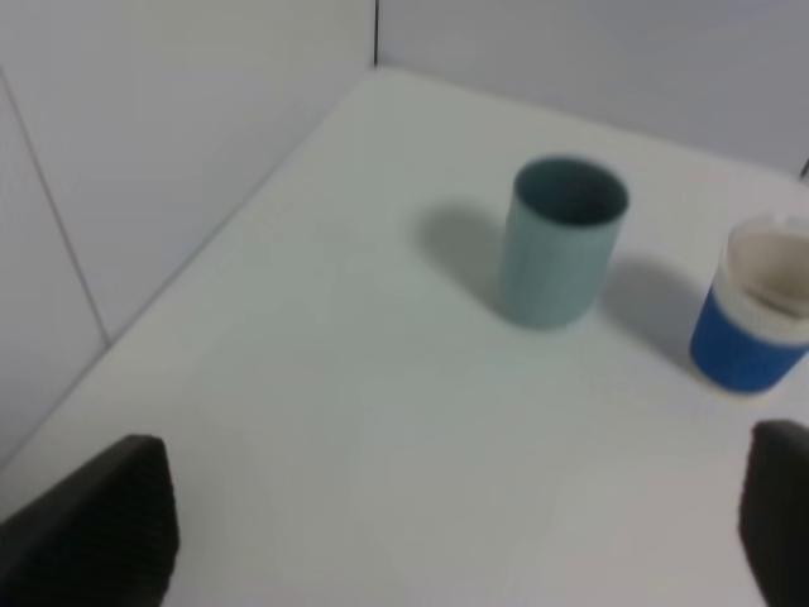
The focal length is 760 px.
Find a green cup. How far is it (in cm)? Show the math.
Position in the image: (571, 202)
Edges: (545, 328), (578, 160)
Size in pixels = √((578 - 545)² + (328 - 160)²) = 171 px
Physical size ≈ 9.9 cm
Distance = focal length · physical size / size in pixels = 760 · 9.9 / 171 = 44.0 cm
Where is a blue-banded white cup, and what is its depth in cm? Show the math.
Position in the image: (751, 334)
Edges: (749, 220), (749, 392)
Size in pixels = 392 - 220 = 172 px
Physical size ≈ 9.5 cm
Distance = focal length · physical size / size in pixels = 760 · 9.5 / 172 = 42.0 cm
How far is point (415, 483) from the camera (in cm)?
38.2
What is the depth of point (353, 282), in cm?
48.2
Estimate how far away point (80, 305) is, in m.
0.400
